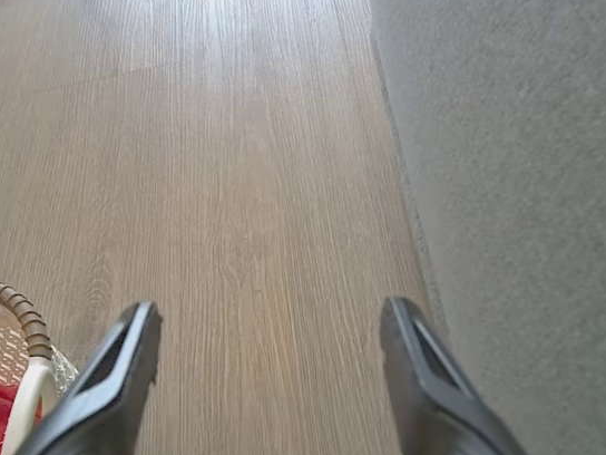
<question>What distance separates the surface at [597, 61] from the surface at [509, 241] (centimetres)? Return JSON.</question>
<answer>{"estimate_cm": 6.3}</answer>
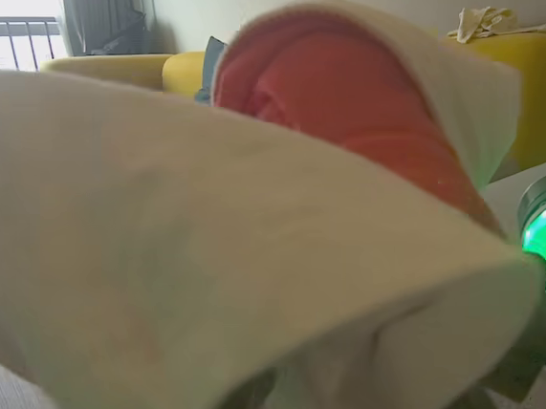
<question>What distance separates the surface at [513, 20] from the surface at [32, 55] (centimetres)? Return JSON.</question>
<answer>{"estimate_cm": 323.1}</answer>
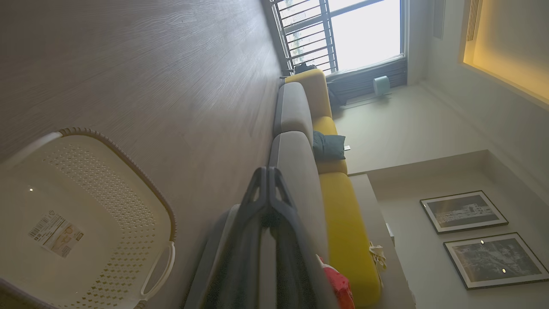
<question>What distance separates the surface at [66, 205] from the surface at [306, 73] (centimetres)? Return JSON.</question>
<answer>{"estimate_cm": 294.0}</answer>
